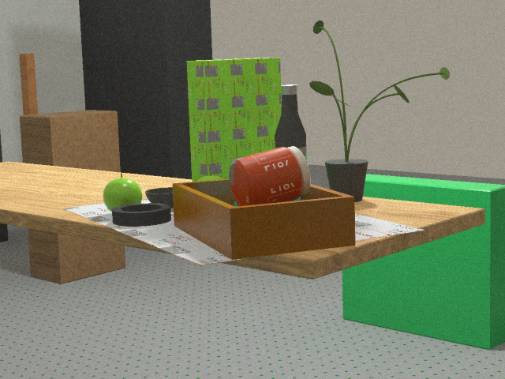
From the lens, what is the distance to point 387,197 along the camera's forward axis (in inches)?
116.58

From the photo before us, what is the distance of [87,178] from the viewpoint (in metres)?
2.287

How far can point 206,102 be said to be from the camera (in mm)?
1789

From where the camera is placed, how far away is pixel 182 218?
156.9 cm

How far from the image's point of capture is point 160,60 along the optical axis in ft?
14.100

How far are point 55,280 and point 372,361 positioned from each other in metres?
1.577

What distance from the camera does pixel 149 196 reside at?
1796mm

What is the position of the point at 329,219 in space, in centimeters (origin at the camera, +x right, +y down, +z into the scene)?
(11.5, 4.6, 139.4)

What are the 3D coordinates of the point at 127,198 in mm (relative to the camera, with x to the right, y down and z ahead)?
(-232, 17, 1727)

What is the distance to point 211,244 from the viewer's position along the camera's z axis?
1429 millimetres

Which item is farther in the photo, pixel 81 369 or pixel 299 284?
pixel 299 284

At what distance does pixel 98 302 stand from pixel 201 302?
0.395m

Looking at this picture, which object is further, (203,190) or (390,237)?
(203,190)

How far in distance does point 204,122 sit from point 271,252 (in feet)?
1.624

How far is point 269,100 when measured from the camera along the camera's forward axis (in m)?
1.894

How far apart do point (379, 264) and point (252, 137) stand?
4.149 feet

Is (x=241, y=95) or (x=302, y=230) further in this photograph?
(x=241, y=95)

